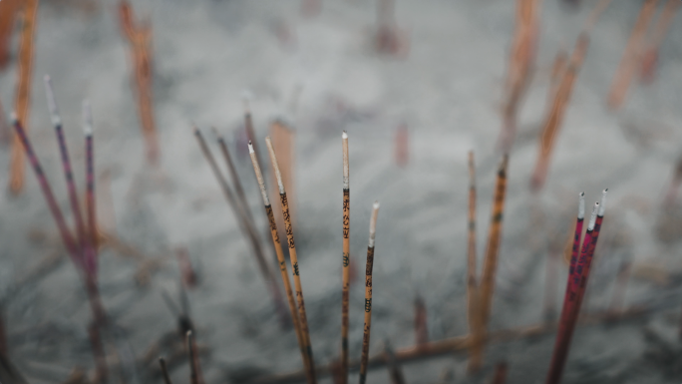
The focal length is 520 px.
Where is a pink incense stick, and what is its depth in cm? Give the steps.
Location: (66, 167)
Edges: (46, 75), (84, 264)
Size in pixels = √((84 − 46)² + (264 − 75)²) = 193 px
True size ≈ 9.8 cm
Depth = focal length × true size ÷ size in pixels = 520 × 9.8 ÷ 193 = 26.4 cm
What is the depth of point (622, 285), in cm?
35.8
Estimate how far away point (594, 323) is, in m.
0.34
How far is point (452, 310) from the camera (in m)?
0.35
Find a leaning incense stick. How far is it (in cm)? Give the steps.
Location: (280, 255)
Edges: (250, 142), (308, 369)
Size in pixels = √((308 − 250)² + (369 − 142)²) = 234 px
True size ≈ 9.7 cm
Depth = focal length × true size ÷ size in pixels = 520 × 9.7 ÷ 234 = 21.6 cm
